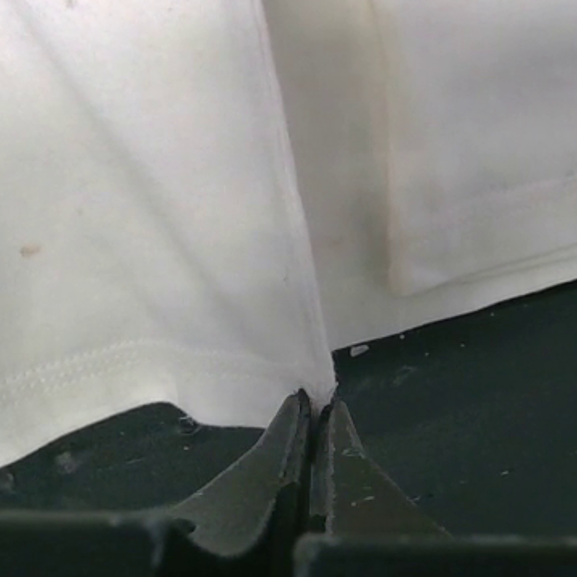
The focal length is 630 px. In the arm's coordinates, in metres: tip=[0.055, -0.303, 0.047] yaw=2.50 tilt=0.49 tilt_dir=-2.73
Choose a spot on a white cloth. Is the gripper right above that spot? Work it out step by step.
White cloth: pixel (70, 237)
Where the gripper would land: (307, 379)
Offset right in the image ≈ -0.054 m
Offset up in the image ≈ 0.037 m
Image right, in the arm's axes = (cos(yaw), sin(yaw)) = (cos(2.50), sin(2.50)) = (-0.801, 0.598)
Image up, in the arm's axes = (-sin(yaw), cos(yaw)) = (-0.598, -0.801)
Move = offset right × image right + offset up × image up = -0.054 × (-0.801, 0.598) + 0.037 × (-0.598, -0.801) = (0.021, -0.062) m
New position = tip + move = (0.055, -0.303) + (0.021, -0.062) = (0.076, -0.365) m
Distance to move = √(0.021² + (-0.062)²) = 0.065 m
Lined up (within 0.02 m)? 0.065 ≥ 0.02, so no
